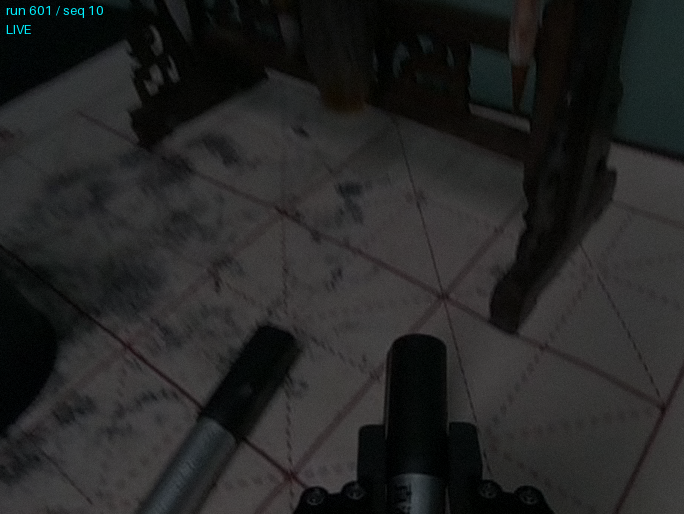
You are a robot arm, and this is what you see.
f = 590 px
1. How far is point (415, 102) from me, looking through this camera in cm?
roughly 26.2 cm
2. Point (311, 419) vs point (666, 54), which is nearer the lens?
point (311, 419)
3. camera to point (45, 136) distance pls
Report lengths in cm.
roughly 39.5 cm
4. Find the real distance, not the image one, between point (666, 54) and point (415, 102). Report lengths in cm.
roughly 13.7 cm
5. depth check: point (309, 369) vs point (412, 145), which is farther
point (412, 145)
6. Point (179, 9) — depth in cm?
roughly 32.1 cm
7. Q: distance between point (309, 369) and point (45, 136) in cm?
roughly 26.5 cm
